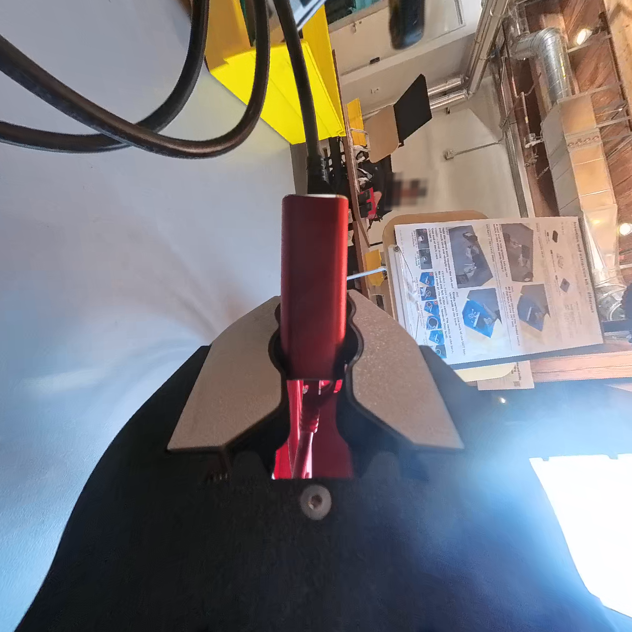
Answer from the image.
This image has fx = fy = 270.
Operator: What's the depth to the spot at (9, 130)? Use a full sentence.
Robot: The distance between the lens and the spot at (9, 130) is 6.7 cm.
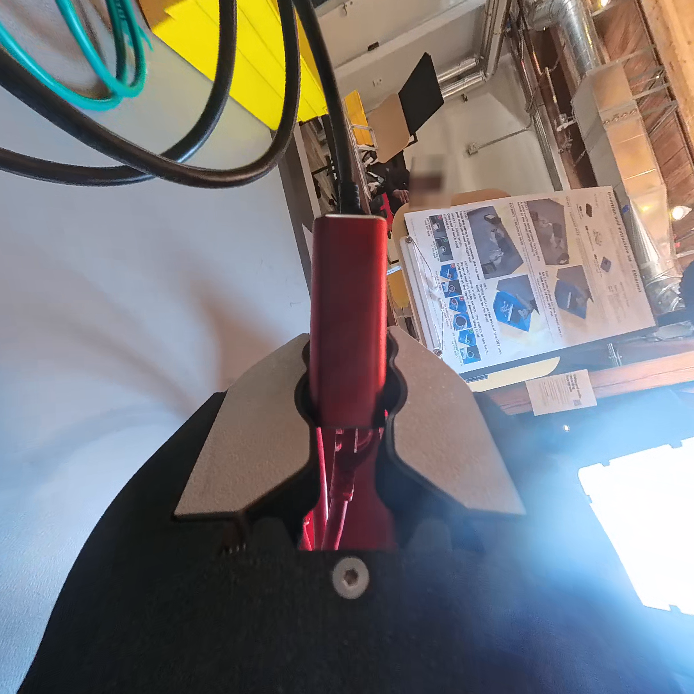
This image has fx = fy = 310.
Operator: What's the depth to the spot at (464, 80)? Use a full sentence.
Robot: The distance between the lens and the spot at (464, 80) is 448.5 cm.
